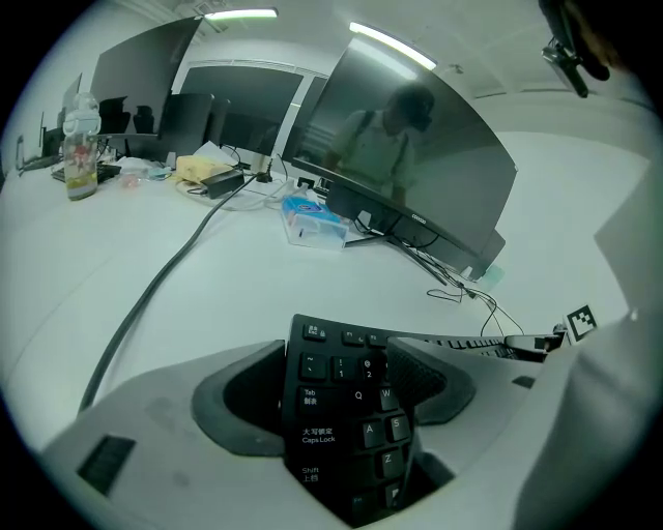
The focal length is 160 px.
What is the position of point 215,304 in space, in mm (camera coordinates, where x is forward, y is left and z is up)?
(113, 103, -36)

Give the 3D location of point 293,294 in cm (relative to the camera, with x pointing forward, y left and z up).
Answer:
(16.3, 4.5, -3.3)

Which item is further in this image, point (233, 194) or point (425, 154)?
point (425, 154)

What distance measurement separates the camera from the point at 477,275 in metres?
0.588

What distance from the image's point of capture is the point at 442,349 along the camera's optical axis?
0.067m

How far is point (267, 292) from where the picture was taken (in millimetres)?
150

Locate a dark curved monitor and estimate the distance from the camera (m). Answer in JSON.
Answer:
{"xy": [414, 176], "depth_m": 0.290}

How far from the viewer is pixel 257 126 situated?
0.442m

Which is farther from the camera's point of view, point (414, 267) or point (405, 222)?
point (405, 222)

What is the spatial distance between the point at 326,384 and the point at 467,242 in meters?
0.516

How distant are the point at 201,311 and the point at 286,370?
0.282 ft

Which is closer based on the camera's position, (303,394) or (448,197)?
(303,394)

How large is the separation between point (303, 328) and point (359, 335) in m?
0.043

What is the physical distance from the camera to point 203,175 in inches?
10.34

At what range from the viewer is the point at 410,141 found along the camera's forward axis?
25.4cm

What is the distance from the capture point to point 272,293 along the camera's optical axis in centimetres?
15.2

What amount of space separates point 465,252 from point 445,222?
0.144 metres

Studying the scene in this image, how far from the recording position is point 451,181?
29.9cm
